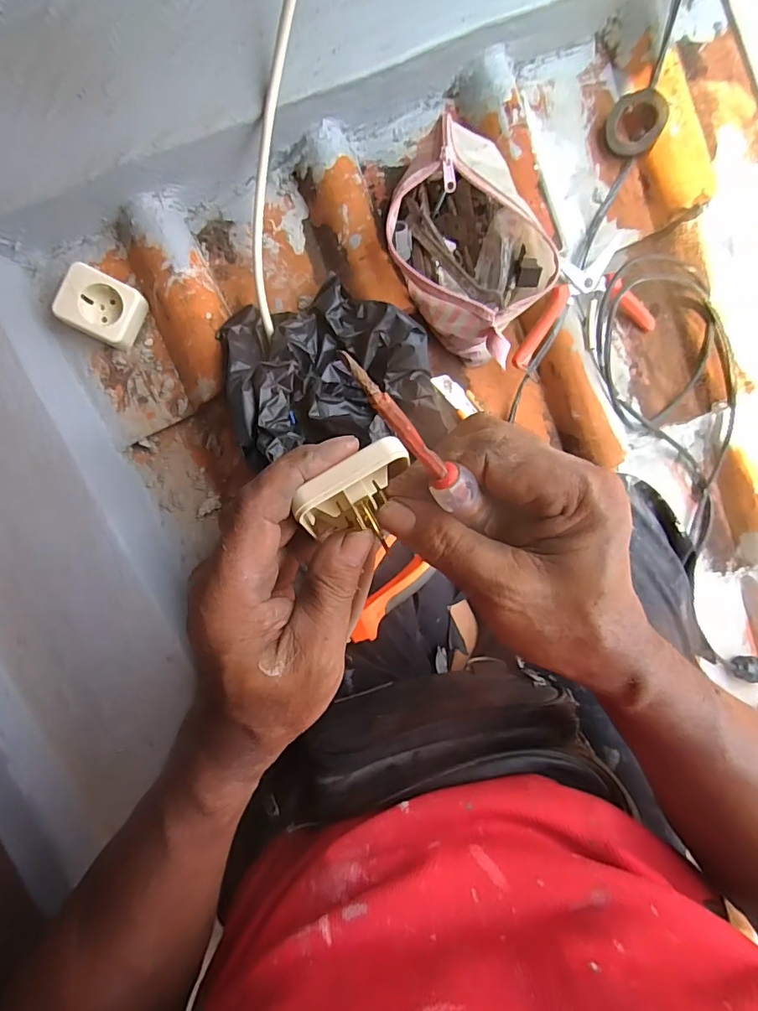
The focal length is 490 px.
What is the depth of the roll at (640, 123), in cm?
51.4
